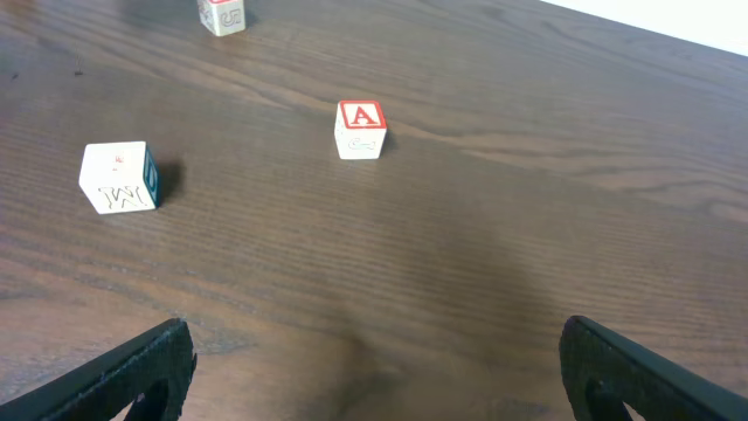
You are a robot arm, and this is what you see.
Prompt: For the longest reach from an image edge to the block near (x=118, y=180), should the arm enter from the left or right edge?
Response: Right

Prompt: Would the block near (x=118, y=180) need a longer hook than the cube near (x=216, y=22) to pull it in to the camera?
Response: No

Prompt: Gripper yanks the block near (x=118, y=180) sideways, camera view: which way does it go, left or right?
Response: Right

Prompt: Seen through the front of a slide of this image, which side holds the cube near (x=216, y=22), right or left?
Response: Left

